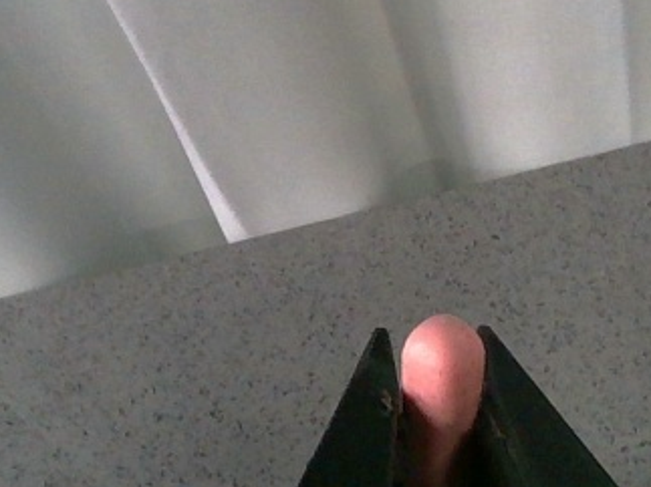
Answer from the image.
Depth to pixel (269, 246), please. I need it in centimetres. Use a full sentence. The distance from the camera to pixel (269, 246) is 43 cm.
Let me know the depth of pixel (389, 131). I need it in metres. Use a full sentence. From the viewpoint of this photo, pixel (389, 131) is 0.42 m away.
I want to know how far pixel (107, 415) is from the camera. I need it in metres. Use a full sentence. The z-distance from the camera to pixel (107, 415) is 0.39 m.
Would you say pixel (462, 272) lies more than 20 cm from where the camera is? yes
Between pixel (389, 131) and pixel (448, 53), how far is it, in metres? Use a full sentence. The distance from pixel (448, 53) to pixel (389, 131) is 0.06 m.
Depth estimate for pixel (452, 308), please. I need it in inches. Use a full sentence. The depth of pixel (452, 308) is 15 in.
